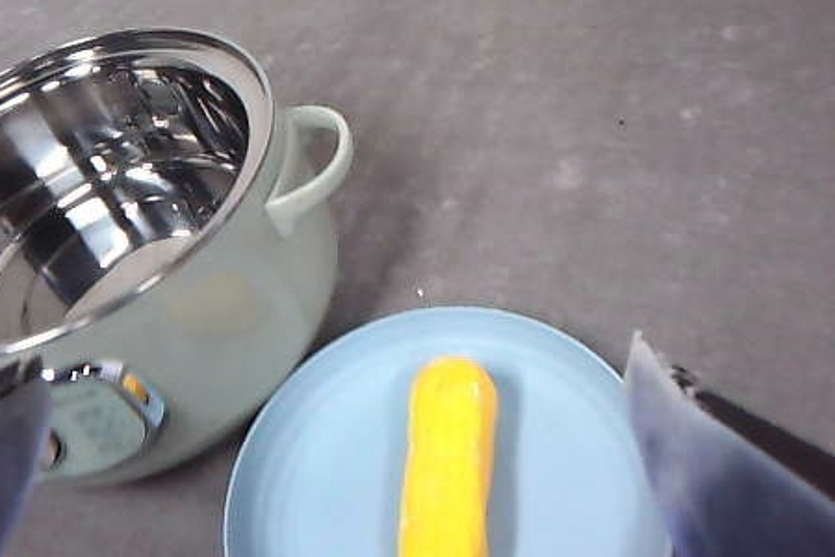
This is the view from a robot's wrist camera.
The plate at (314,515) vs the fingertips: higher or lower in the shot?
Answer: Lower.
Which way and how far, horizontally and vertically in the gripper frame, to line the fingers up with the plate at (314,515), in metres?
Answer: Left by 0.014m, down by 0.206m.
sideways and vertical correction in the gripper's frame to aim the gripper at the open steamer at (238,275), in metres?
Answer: Left by 0.049m, down by 0.092m.
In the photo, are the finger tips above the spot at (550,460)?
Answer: Yes.
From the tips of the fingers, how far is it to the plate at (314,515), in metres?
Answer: 0.293m.
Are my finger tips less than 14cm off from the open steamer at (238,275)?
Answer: No.
